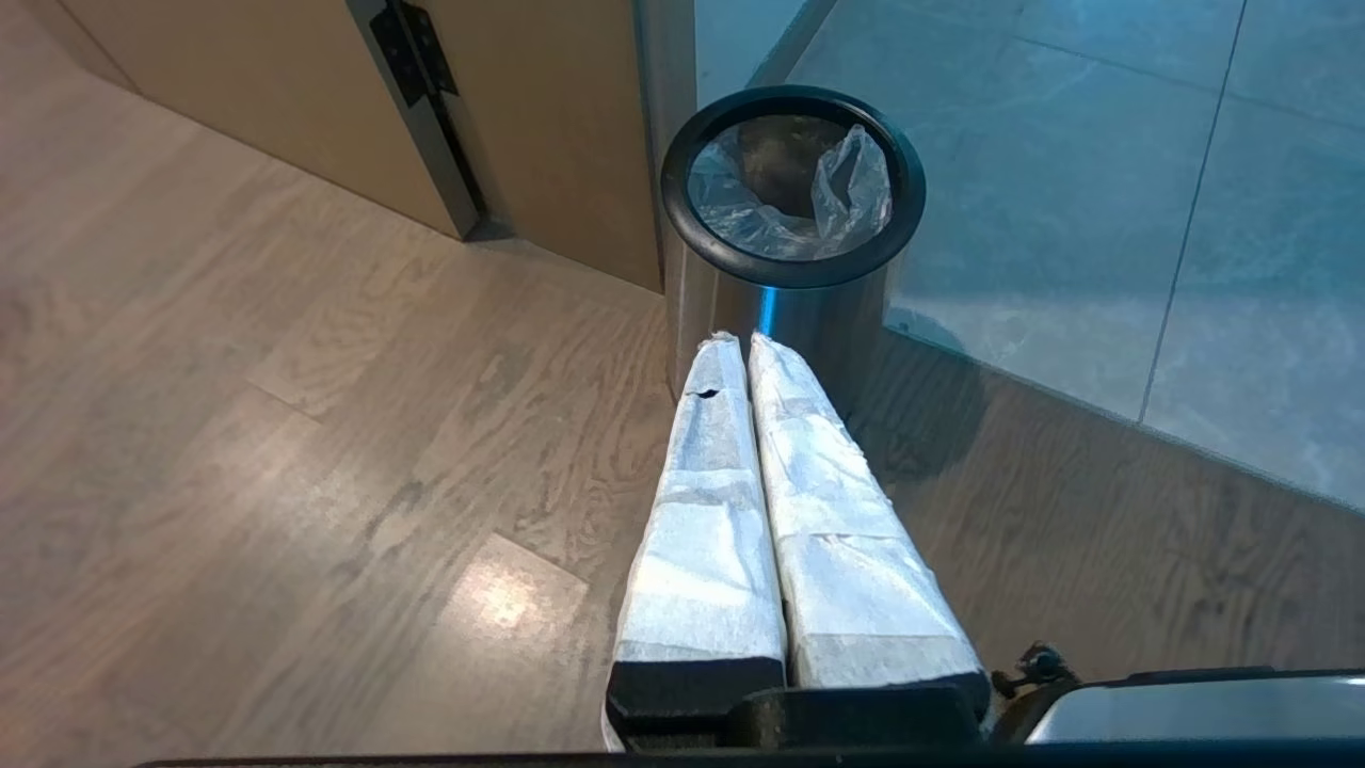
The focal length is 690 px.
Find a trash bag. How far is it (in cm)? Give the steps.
Position in the image: (807, 233)
Edge pixels: (690, 195), (888, 182)
Size in the image = √((888 - 690)² + (195 - 182)²) = 198 px
Actual size ≈ 15.6 cm
Distance = focal length × actual size / size in the image = 690 × 15.6 / 198 = 54.4 cm
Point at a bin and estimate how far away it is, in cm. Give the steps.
Position in the image: (741, 291)
Edge pixels: (673, 231), (893, 260)
Size in the image = √((893 - 673)² + (260 - 231)²) = 222 px
Actual size ≈ 16.7 cm
Distance = focal length × actual size / size in the image = 690 × 16.7 / 222 = 51.9 cm
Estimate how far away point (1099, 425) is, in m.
0.787
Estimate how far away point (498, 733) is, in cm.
66.3
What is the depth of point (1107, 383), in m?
0.810
